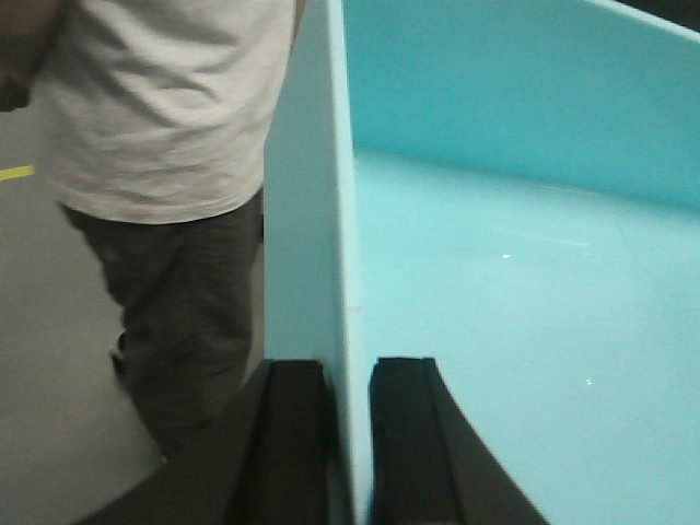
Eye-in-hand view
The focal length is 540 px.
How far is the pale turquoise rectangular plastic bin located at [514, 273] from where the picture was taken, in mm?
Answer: 234 mm
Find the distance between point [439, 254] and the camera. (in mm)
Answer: 218 mm
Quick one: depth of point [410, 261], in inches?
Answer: 8.3 in
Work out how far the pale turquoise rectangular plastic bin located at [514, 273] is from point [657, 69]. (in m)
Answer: 0.119 m
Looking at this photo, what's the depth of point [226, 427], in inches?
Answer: 3.4 in
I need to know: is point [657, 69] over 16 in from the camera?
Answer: no
